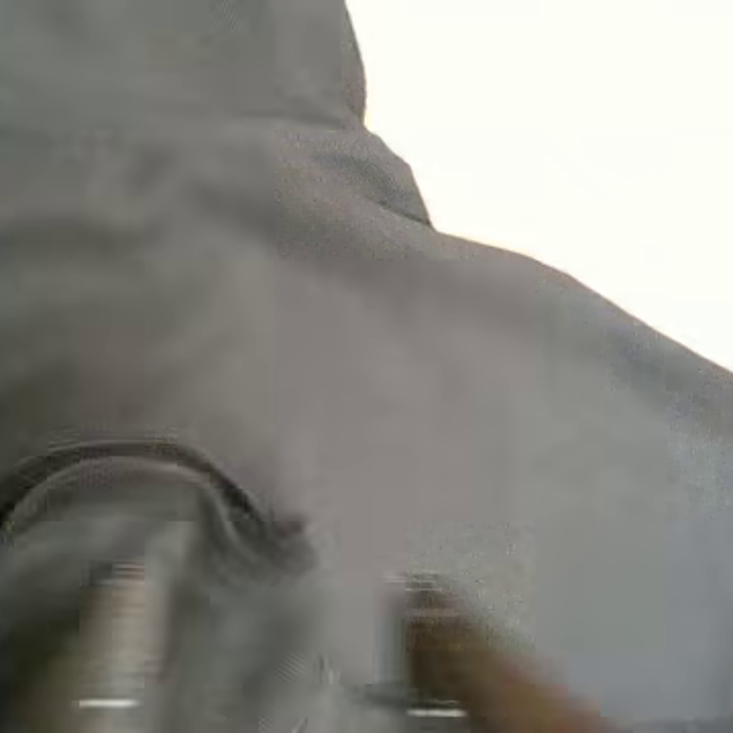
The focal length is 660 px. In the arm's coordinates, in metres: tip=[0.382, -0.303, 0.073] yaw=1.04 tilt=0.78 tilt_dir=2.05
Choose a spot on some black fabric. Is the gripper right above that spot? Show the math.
Black fabric: at (27, 227)
Spot straight below the gripper: (123, 552)
Error right in the image ~ -0.029 m
Error up in the image ~ 0.081 m
Image right, in the arm's axes = (cos(yaw), sin(yaw)) = (cos(1.04), sin(1.04)) = (0.506, 0.862)
Image up, in the arm's axes = (-sin(yaw), cos(yaw)) = (-0.862, 0.506)
Move = error right * image right + error up * image up = -0.029 * (0.506, 0.862) + 0.081 * (-0.862, 0.506) = (-0.084, 0.016) m
Goal = tip + move = (0.382, -0.303) + (-0.084, 0.016) = (0.298, -0.287) m
Length of the move = sqrt((-0.084)**2 + 0.016**2) = 0.086 m
Lined up (within 0.02 m)? 0.086 >= 0.02, so no
